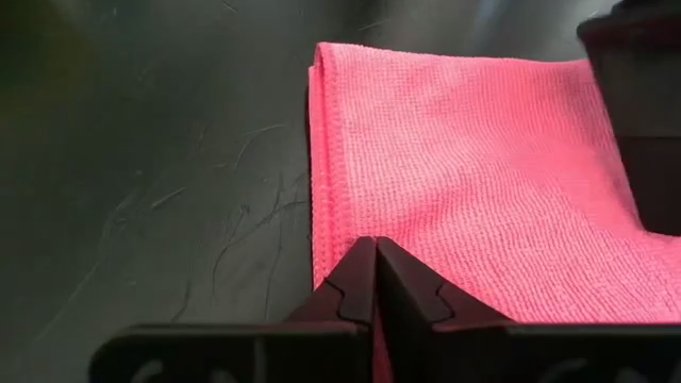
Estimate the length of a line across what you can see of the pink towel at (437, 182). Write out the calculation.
True size ≈ 12.2 cm
Edge pixels: (312, 174), (630, 196)
Size in the image = √((630 - 312)² + (196 - 174)²) = 319 px
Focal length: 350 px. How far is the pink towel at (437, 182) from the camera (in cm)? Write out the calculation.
Depth = focal length · true size / size in the image = 350 · 12.2 / 319 = 13.4 cm
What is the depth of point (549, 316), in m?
0.105
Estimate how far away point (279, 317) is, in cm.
9.8
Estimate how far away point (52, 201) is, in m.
0.100
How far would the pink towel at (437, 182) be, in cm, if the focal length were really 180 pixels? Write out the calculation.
Depth = focal length · true size / size in the image = 180 · 12.2 / 319 = 6.9 cm
